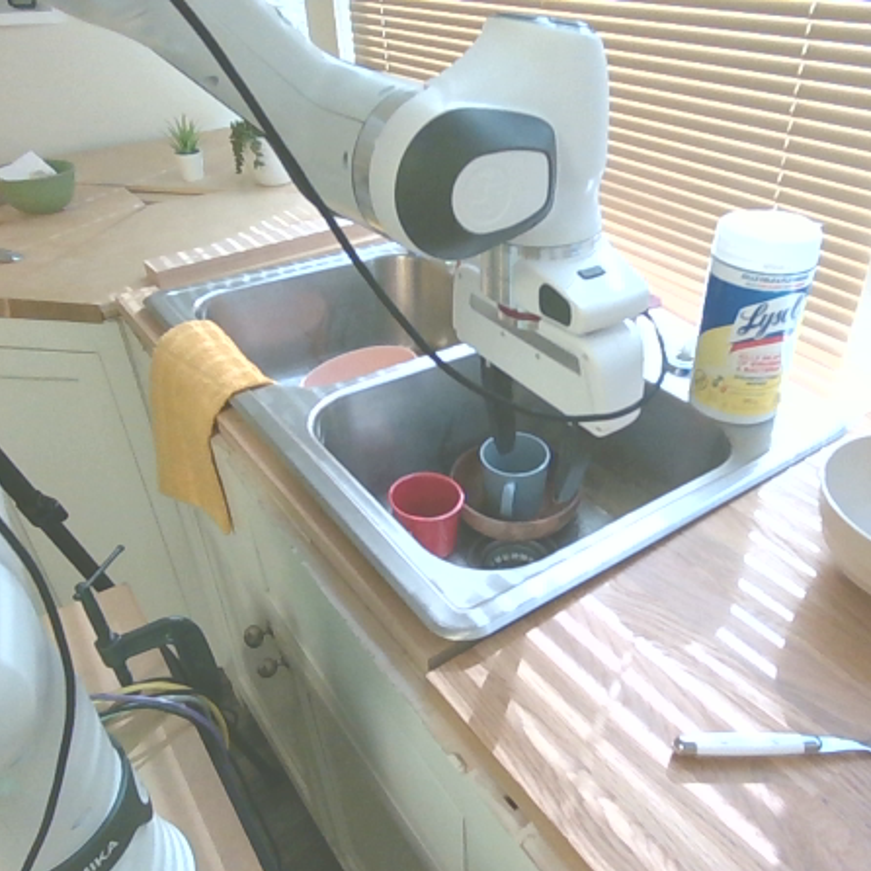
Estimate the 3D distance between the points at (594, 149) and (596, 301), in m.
0.09
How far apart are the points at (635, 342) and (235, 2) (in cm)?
30.6
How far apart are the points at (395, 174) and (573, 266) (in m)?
0.14
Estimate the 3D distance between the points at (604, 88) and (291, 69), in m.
0.19
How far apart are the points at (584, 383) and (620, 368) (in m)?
0.03
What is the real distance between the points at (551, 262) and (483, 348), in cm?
13.8
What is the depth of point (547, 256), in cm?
51.2
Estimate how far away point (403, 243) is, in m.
0.46
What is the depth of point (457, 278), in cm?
63.2
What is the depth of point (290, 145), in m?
0.48
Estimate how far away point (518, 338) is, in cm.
58.9
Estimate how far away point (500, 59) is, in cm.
43.6
